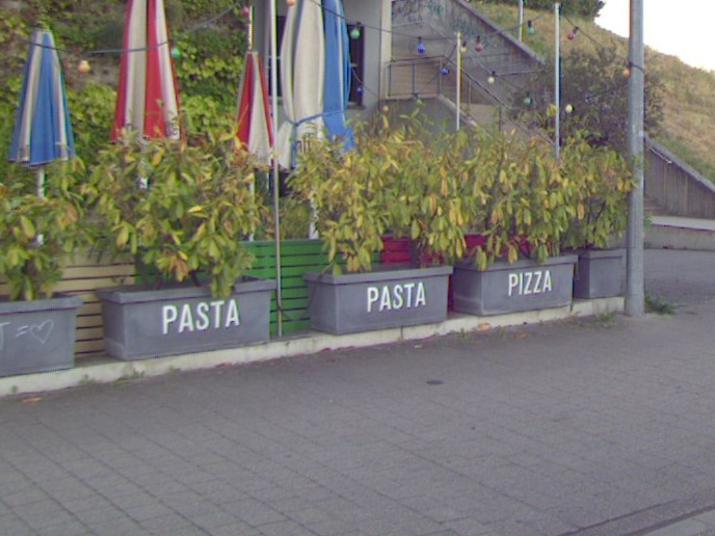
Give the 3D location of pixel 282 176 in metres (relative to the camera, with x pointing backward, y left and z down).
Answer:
(-7.47, 0.51, -0.63)

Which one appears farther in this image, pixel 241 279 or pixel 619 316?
pixel 619 316

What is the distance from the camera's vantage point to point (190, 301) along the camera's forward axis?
690 centimetres

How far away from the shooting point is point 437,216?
775 cm

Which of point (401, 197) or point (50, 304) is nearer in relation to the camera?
point (50, 304)

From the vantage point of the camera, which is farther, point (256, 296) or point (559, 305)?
point (559, 305)

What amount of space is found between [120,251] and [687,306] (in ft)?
15.8

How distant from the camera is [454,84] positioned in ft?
86.1

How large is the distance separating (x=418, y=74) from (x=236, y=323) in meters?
19.8

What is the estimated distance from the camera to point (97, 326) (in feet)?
23.4

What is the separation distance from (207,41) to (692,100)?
40.8ft

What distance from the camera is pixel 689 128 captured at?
2288cm

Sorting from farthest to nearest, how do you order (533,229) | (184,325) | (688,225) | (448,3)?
(448,3) → (688,225) → (533,229) → (184,325)

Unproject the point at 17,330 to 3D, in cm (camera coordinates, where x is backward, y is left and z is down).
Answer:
(-639, 190, 33)

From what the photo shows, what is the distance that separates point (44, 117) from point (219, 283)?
10535 mm

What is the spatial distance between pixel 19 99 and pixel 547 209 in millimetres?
10711

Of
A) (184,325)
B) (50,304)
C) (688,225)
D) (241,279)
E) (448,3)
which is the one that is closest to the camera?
(50,304)

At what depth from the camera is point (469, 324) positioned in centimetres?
811

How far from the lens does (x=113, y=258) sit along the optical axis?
7016 millimetres

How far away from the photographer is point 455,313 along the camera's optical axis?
26.9 feet

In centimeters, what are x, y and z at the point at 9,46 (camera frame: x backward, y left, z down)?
(-1964, 615, -388)

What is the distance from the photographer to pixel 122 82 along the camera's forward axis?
12789 millimetres

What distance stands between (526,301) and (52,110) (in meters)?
10.4
